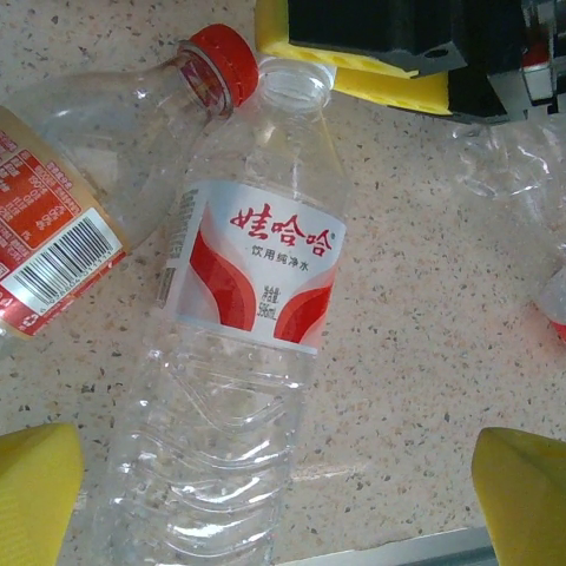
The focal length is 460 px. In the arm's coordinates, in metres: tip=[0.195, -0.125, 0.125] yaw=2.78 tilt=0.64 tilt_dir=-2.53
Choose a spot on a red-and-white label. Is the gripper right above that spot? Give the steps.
Red-and-white label: pixel (245, 307)
Where the gripper would land: (202, 393)
Offset right in the picture ≈ 0.012 m
Offset up in the picture ≈ 0.029 m
Picture right, in the arm's axes = (cos(yaw), sin(yaw)) = (cos(2.78), sin(2.78)) = (-0.935, 0.354)
Picture up, in the arm's axes = (-sin(yaw), cos(yaw)) = (-0.354, -0.935)
Move = offset right × picture right + offset up × picture up = 0.012 × (-0.935, 0.354) + 0.029 × (-0.354, -0.935) = (-0.021, -0.023) m
Target = tip + move = (0.195, -0.125) + (-0.021, -0.023) = (0.174, -0.148) m
Length of the move = √((-0.021)² + (-0.023)²) = 0.031 m
Lined up (within 0.02 m)? 0.031 ≥ 0.02, so no
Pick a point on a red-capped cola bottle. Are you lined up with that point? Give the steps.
Red-capped cola bottle: pixel (4, 248)
Where the gripper would land: (202, 393)
Offset right in the picture ≈ -0.059 m
Offset up in the picture ≈ 0.045 m
Picture right, in the arm's axes = (cos(yaw), sin(yaw)) = (cos(2.78), sin(2.78)) = (-0.935, 0.354)
Picture up, in the arm's axes = (-sin(yaw), cos(yaw)) = (-0.354, -0.935)
Move = offset right × picture right + offset up × picture up = -0.059 × (-0.935, 0.354) + 0.045 × (-0.354, -0.935) = (0.039, -0.063) m
Target = tip + move = (0.195, -0.125) + (0.039, -0.063) = (0.234, -0.188) m
Length of the move = √(0.039² + (-0.063)²) = 0.074 m
Lined up (within 0.02 m)? 0.074 ≥ 0.02, so no
